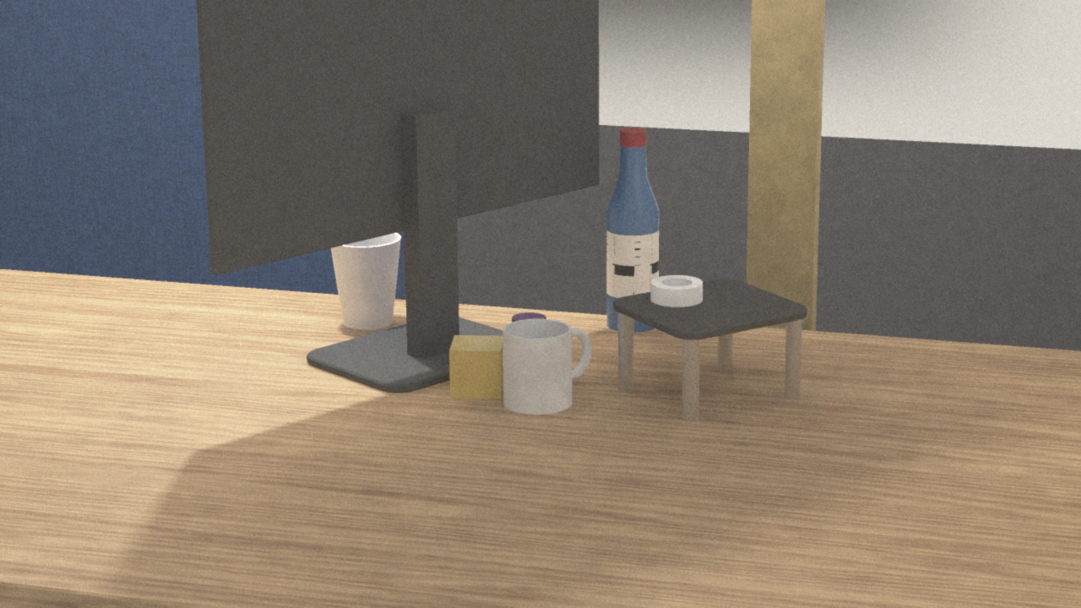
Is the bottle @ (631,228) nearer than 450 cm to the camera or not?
yes

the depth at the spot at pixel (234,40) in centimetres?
approx. 212 cm

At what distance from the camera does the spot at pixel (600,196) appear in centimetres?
approx. 609 cm

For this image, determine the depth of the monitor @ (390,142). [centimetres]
approx. 228 cm

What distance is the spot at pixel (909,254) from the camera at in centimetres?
approx. 546 cm

